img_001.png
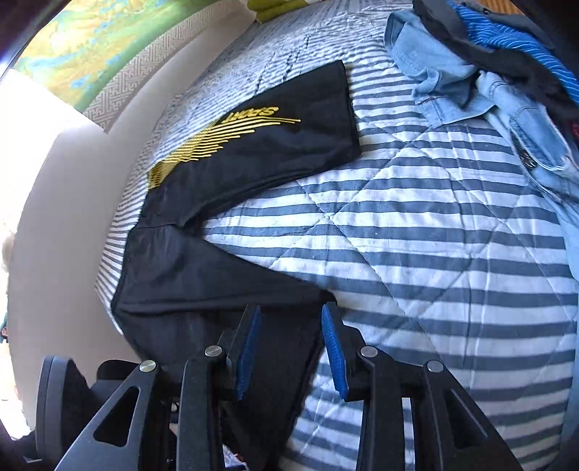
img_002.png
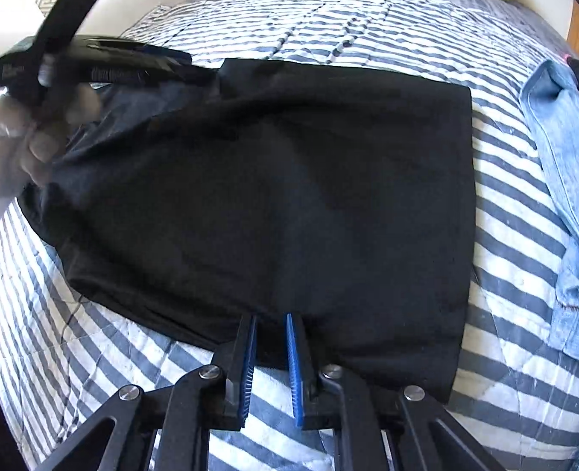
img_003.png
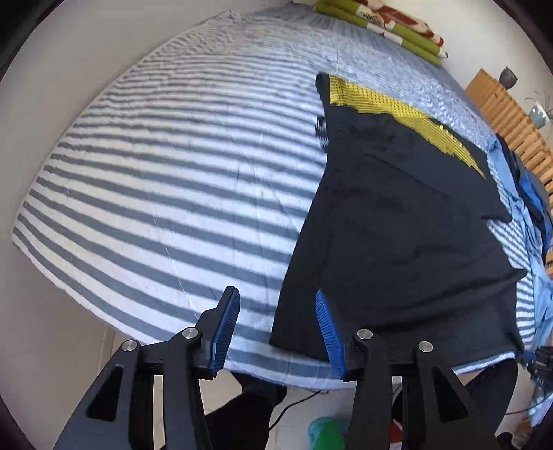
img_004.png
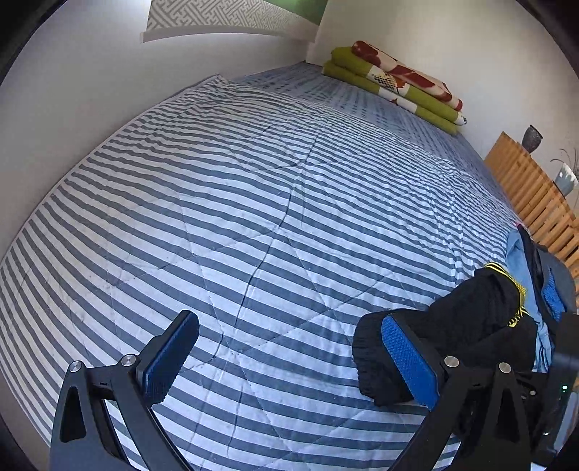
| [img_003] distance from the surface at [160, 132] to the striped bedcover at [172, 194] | 0.102m |
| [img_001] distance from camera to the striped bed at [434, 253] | 0.126m |
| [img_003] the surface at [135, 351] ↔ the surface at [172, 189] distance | 0.160m |
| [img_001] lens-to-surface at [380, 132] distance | 0.176m |
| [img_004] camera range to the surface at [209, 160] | 0.342m |
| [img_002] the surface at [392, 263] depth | 0.114m |
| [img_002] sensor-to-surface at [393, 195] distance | 0.129m |
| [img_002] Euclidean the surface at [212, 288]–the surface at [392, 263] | 0.087m |
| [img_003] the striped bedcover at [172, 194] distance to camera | 0.182m |
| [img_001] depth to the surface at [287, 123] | 0.239m |
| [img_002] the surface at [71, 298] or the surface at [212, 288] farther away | The surface at [71, 298] |
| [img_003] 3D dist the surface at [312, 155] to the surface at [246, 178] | 0.079m |
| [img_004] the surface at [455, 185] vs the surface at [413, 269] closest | The surface at [413, 269] |
